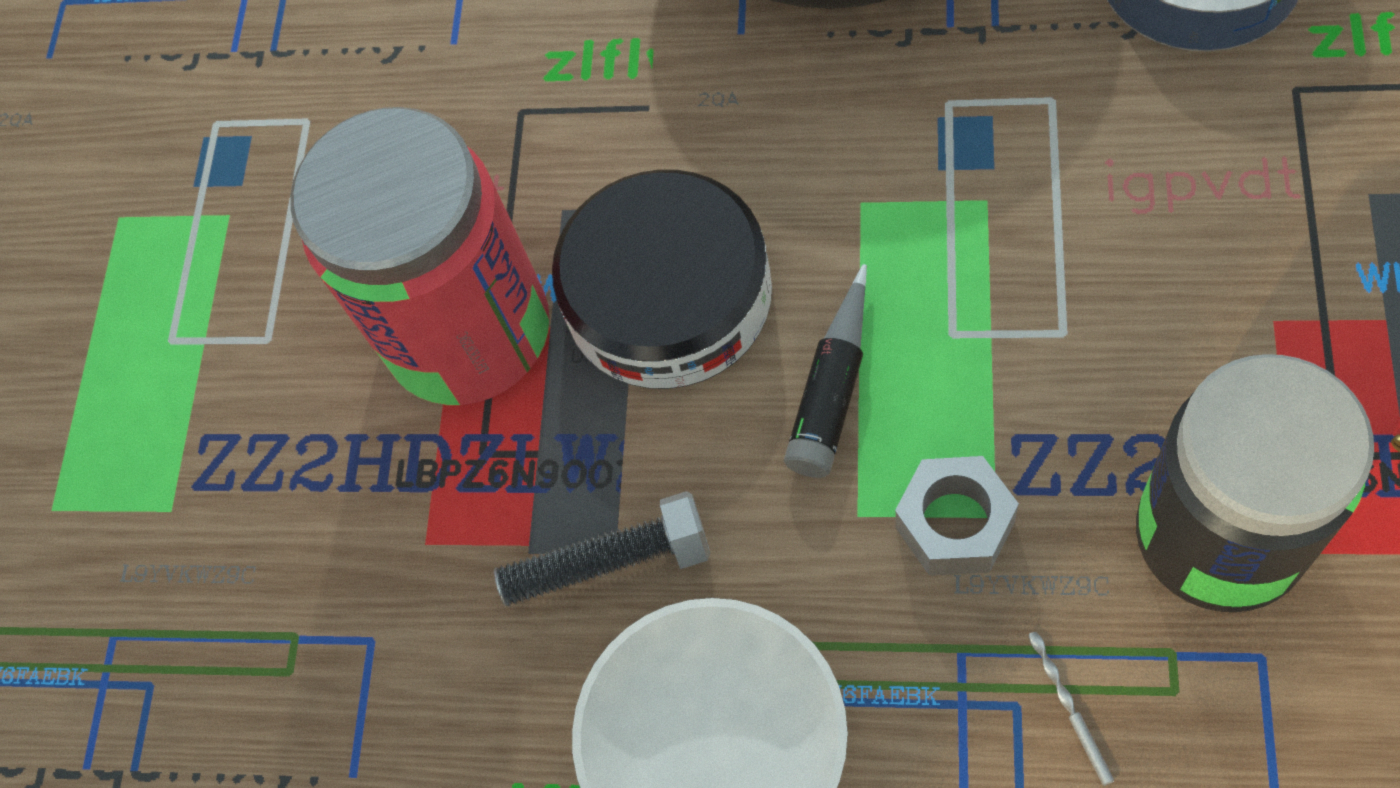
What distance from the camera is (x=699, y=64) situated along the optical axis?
675mm

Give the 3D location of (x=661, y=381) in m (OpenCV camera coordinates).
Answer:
(-0.015, -0.005, 0.603)

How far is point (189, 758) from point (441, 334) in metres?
0.187

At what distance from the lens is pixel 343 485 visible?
2.016 feet

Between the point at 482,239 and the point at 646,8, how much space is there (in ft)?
0.660

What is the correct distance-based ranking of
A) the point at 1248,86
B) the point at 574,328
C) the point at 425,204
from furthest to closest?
the point at 1248,86, the point at 574,328, the point at 425,204

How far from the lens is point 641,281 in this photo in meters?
0.595

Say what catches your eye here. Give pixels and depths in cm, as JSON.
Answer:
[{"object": "bolt", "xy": [609, 553], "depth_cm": 57.1}]

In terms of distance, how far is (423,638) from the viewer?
585mm

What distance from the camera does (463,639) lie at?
1.911ft

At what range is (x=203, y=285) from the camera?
0.661 metres

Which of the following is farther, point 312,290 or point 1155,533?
point 312,290

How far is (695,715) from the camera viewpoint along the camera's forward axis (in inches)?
21.88

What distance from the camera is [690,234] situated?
60.0 centimetres

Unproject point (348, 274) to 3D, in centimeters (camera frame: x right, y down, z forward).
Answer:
(-12.0, -4.1, 52.4)

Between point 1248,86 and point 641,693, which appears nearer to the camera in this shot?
point 641,693
